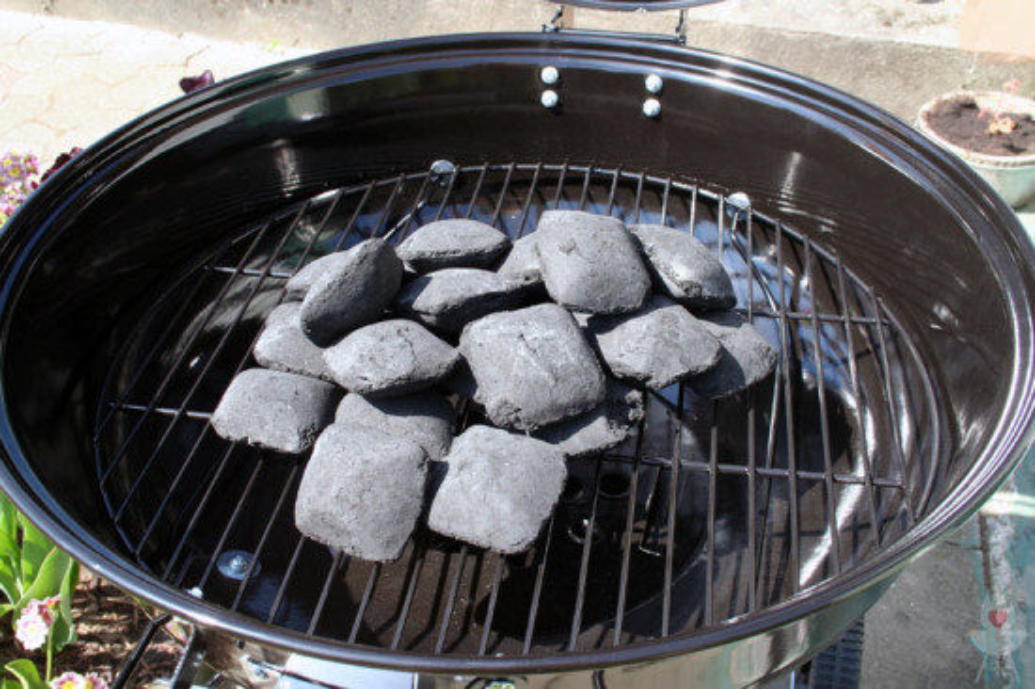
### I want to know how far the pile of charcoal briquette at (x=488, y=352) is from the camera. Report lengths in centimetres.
65.8

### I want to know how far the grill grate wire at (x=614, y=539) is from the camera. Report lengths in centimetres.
71.6

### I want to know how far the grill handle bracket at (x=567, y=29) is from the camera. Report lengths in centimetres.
86.2

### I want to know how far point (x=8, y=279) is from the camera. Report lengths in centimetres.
68.5

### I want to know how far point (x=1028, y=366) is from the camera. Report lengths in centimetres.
63.4

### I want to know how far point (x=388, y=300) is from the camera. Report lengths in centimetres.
68.5

